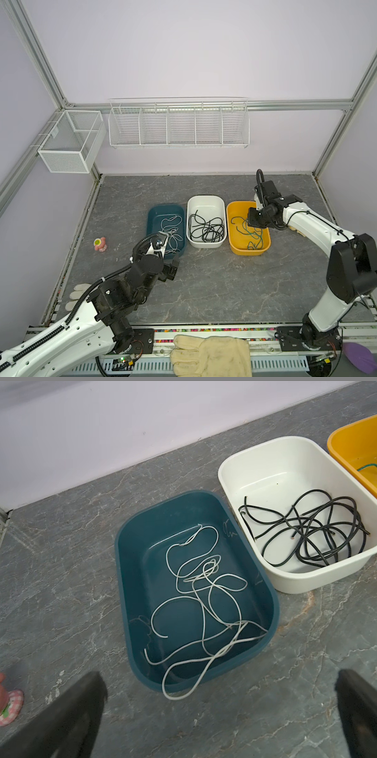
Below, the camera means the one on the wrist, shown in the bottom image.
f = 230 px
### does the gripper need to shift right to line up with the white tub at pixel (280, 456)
yes

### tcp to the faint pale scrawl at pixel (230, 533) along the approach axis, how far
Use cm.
24.5 centimetres

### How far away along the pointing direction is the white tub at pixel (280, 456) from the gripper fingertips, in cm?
38.0 centimetres

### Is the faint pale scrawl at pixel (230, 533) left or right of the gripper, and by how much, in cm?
right: 2.7 centimetres

